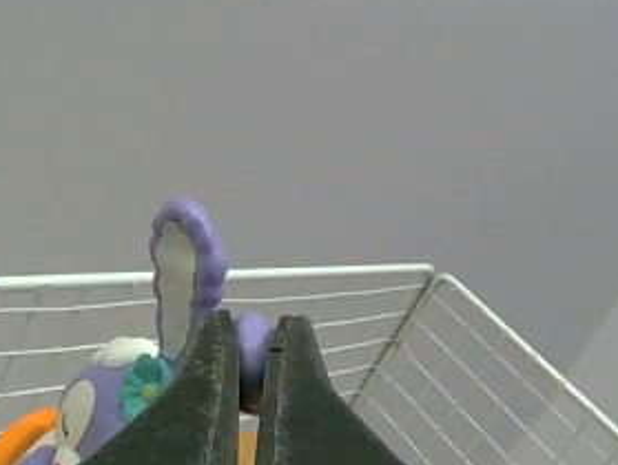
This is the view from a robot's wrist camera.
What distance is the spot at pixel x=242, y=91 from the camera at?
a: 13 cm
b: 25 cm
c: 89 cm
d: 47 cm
d
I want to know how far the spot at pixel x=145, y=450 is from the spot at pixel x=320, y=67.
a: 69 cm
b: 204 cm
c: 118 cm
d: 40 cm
d
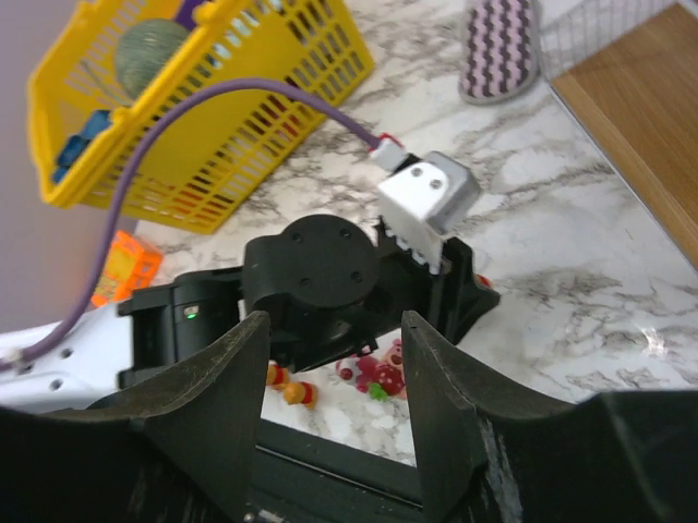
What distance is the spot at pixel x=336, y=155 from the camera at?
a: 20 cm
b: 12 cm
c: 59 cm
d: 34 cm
c
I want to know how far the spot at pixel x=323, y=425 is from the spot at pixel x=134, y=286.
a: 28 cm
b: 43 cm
b
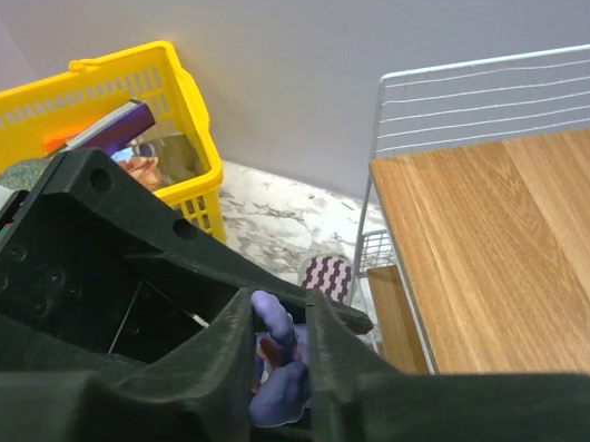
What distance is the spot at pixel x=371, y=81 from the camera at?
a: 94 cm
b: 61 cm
b
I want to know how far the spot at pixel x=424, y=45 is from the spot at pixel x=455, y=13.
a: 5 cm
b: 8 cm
a
